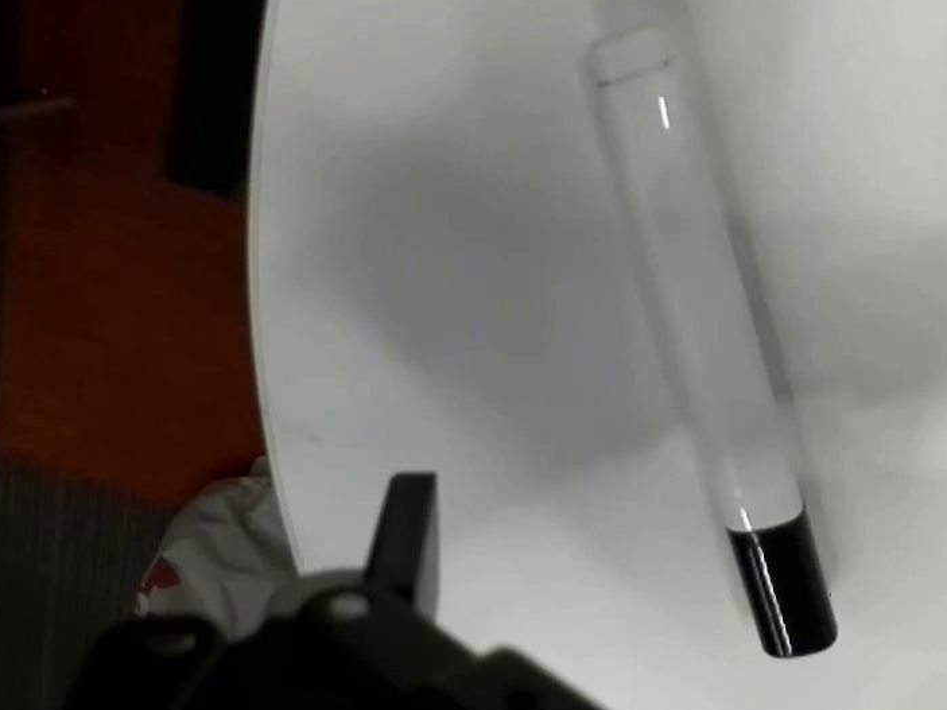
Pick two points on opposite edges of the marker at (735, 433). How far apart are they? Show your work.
Actual size ≈ 12.7 cm
Edges: (617, 36), (802, 654)
Size in pixels = √((802 − 617)² + (654 − 36)²) = 645 px
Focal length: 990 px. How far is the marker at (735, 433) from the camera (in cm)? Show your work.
Distance from the camera = focal length × actual size ÷ size in pixels = 990 × 12.7 ÷ 645 = 19.5 cm
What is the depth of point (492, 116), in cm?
19.8
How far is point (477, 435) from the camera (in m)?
0.227
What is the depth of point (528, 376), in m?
0.220
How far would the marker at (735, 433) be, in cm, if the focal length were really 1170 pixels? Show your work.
Distance from the camera = focal length × actual size ÷ size in pixels = 1170 × 12.7 ÷ 645 = 23.0 cm
